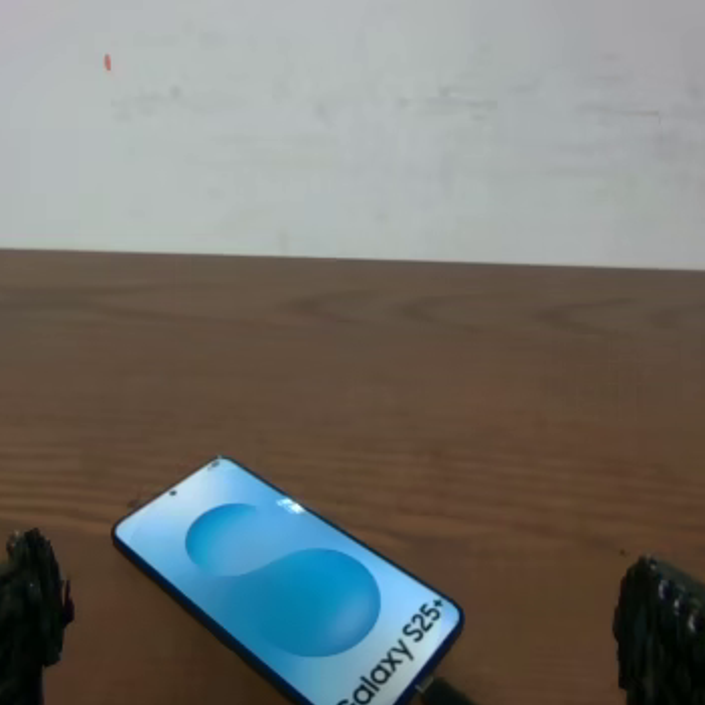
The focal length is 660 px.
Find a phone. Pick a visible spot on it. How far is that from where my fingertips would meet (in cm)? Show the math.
Where the fingertips would meet: at (335, 594), depth ≈ 9.5 cm
Phone: at (339, 625), depth ≈ 26.9 cm
Ahead = object depth − fingertip depth = 26.9 − 9.5 = 17.4 cm
Right of the fingertips ≈ 0.0 cm
Down from the fingertips ≈ 7.5 cm
Distance = √(ahead² + right² + down²) = √(17.4² + 0.0² + 7.5²) = 18.9 cm
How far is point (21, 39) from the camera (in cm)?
52.5
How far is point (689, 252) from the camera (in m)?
0.610
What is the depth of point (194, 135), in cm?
56.2
